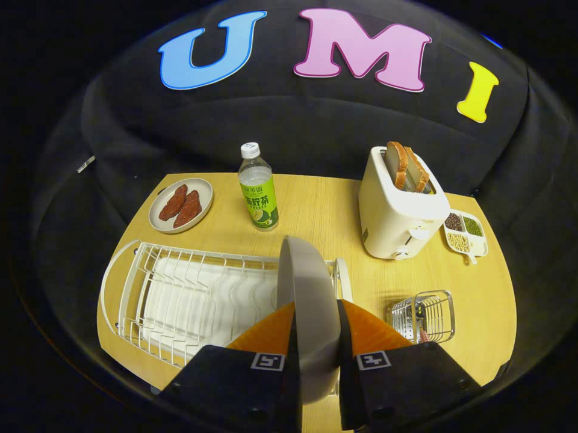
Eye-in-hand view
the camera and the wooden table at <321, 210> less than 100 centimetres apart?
yes
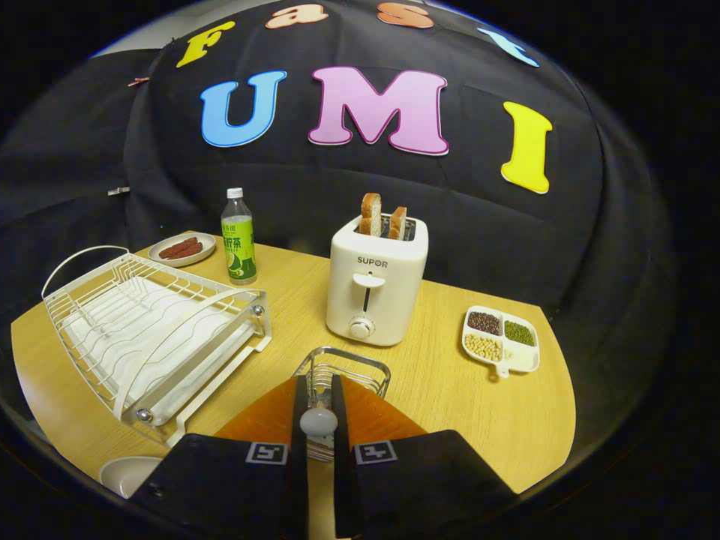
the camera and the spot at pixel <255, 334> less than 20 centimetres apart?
no
